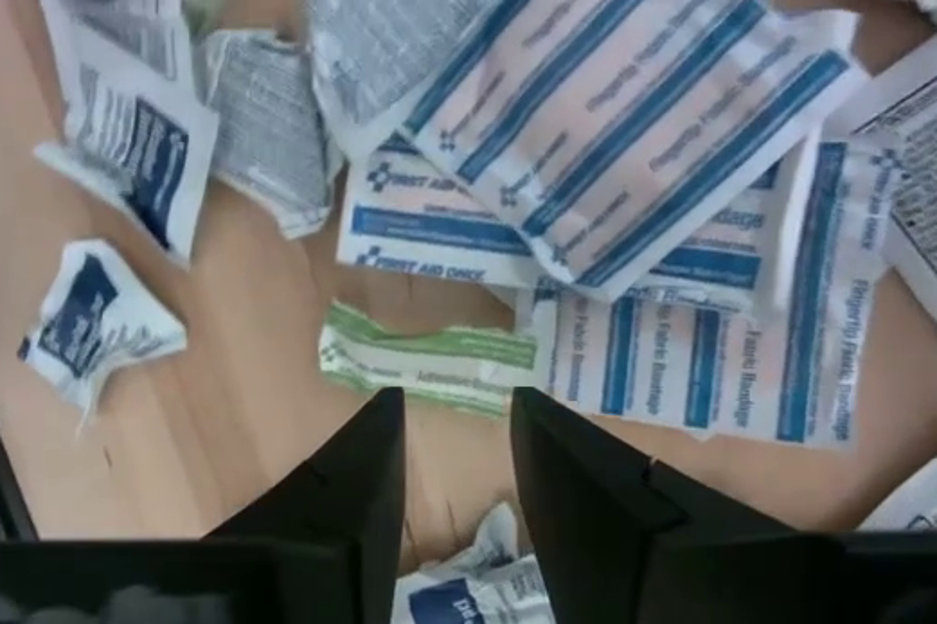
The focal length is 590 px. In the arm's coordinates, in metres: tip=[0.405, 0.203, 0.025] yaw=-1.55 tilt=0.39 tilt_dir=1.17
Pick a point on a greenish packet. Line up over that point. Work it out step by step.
Greenish packet: at (423, 355)
Going straight down, the gripper lands at: (498, 386)
Error right in the picture ≈ -0.018 m
Error up in the picture ≈ 0.004 m
Picture right, in the arm's axes = (cos(yaw), sin(yaw)) = (cos(-1.55), sin(-1.55)) = (0.021, -1.000)
Picture up, in the arm's axes = (-sin(yaw), cos(yaw)) = (1.000, 0.021)
Move = error right × picture right + error up × picture up = -0.018 × (0.021, -1.000) + 0.004 × (1.000, 0.021) = (0.004, 0.018) m
New position = tip + move = (0.405, 0.203) + (0.004, 0.018) = (0.409, 0.221) m
Length of the move = √(0.004² + 0.018²) = 0.018 m
Already lined up (within 0.02 m)? 0.018 < 0.02, so yes
